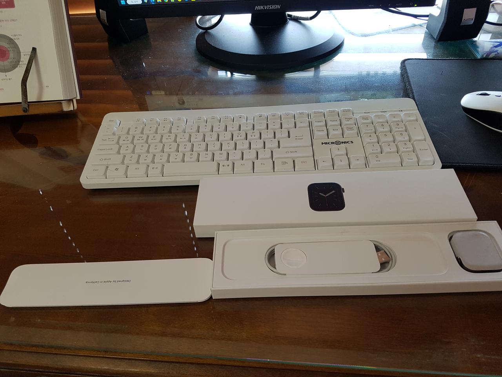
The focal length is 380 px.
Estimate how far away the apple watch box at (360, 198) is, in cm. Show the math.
Endpoints: (194, 210), (466, 194)
Real span ~ 30.8 cm
Span in the image = sqrt((466 - 194)**2 + (210 - 194)**2) = 272 px
Distance from the camera = focal length * real span / span in the image = 380 * 30.8 / 272 = 43.0 cm
